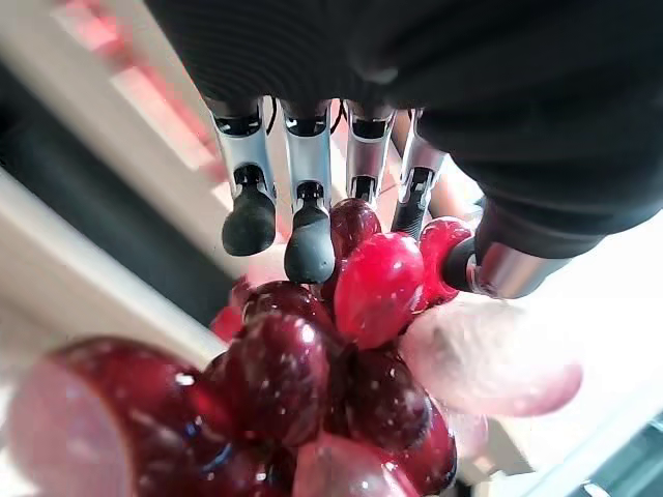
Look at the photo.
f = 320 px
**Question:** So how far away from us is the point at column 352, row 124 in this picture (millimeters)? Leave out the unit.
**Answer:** 123

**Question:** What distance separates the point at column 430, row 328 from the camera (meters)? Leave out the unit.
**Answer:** 0.088

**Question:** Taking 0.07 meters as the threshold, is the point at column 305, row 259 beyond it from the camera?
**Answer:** yes

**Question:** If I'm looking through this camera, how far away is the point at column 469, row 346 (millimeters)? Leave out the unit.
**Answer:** 79

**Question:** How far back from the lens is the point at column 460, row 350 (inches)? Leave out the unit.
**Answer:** 3.2

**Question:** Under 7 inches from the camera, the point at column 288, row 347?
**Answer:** yes

